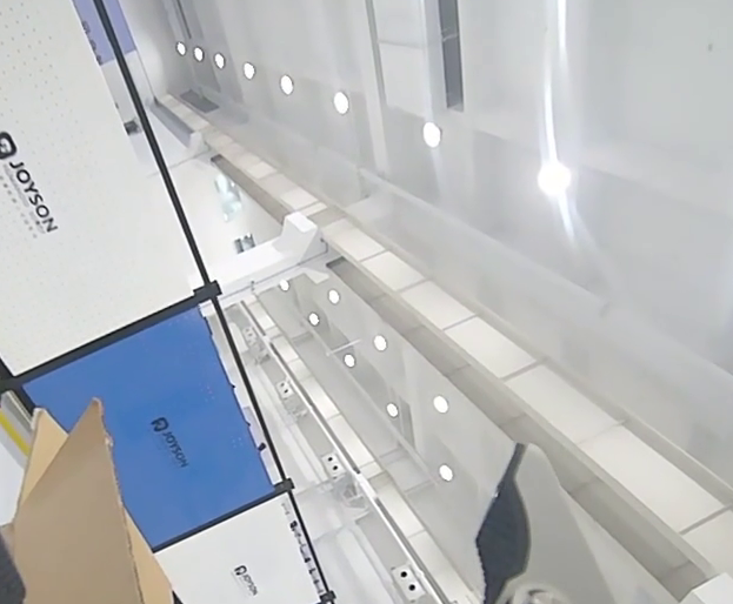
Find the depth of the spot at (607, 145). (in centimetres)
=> approx. 551.0 centimetres
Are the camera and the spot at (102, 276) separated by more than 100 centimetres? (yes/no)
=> yes
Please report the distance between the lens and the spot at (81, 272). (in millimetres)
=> approx. 2309 millimetres
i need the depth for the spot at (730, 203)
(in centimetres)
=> approx. 489.4 centimetres
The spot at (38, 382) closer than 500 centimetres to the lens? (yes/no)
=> yes
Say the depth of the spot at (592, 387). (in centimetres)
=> approx. 628.8 centimetres
